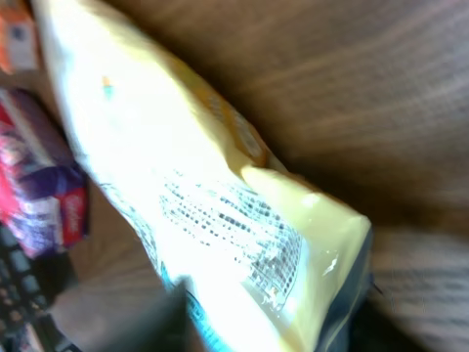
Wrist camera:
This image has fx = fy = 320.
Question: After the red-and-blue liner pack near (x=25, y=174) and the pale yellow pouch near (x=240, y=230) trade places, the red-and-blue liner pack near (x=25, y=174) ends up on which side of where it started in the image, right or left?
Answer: right

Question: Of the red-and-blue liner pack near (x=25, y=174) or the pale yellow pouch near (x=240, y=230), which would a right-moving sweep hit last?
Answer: the pale yellow pouch

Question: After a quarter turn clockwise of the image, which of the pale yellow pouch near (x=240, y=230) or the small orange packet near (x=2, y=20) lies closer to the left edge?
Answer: the pale yellow pouch

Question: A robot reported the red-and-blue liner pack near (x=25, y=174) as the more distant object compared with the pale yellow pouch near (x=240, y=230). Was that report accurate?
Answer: yes

